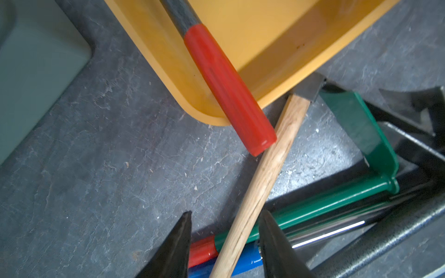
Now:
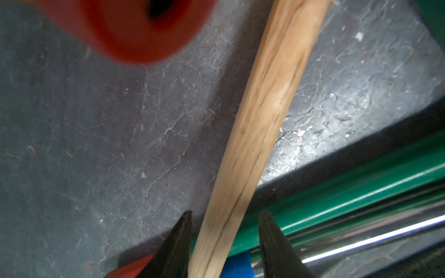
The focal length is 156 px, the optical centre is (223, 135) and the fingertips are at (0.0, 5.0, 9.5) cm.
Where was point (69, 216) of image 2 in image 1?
[135, 213]
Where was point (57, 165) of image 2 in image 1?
[140, 176]
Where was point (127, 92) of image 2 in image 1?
[198, 139]
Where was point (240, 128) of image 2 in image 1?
[262, 167]
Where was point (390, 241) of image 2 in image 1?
[334, 236]
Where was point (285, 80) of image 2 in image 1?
[283, 150]
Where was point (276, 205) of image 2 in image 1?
[275, 212]
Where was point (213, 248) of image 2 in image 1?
[238, 238]
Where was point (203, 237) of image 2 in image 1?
[232, 230]
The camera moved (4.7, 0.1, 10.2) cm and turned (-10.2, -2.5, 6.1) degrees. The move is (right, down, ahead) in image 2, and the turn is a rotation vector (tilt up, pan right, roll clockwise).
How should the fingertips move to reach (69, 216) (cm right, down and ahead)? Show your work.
Match in image 1: (135, 213)
Lens distortion: small
With the camera's turn undone = (135, 213) rotated by (10.2, 2.5, -6.1) degrees = (156, 187)
Shift in x = 156 − 69 = 87 px
Pixels from centre = 156 − 223 = -67 px
Depth = (focal length × move right − pixels from centre × move ahead) ÷ shift = (156 × 4.7 − (-67) × 10.2) ÷ 87 = (733.2 − (-683.4)) ÷ 87 = 1416.6 ÷ 87 = 16.3 cm
Right of the camera ≈ -16.3 cm
Down from the camera ≈ 8.0 cm
From the fingertips = (right, down, depth) − fingertips = (-16.3, 8.0, 16.3) − (0.0, 5.0, 9.5) = (-16.3, 3.0, 6.8) cm
Is that point where the fingertips would close? no
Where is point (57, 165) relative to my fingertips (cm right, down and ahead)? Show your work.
Match in image 1: (140, 176)
Lens distortion: small
With the camera's turn undone = (140, 176) rotated by (10.2, 2.5, -6.1) degrees = (154, 155)
Shift in x = 154 − 57 = 97 px
Pixels from centre = 154 − 223 = -69 px
Depth = (focal length × move right − pixels from centre × move ahead) ÷ shift = (156 × 4.7 − (-69) × 10.2) ÷ 97 = (733.2 − (-703.8)) ÷ 97 = 1437 ÷ 97 = 14.8 cm
Right of the camera ≈ -15.9 cm
Down from the camera ≈ 2.7 cm
From the fingertips = (right, down, depth) − fingertips = (-15.9, 2.7, 14.8) − (0.0, 5.0, 9.5) = (-15.9, -2.3, 5.3) cm
Is that point where the fingertips would close? no
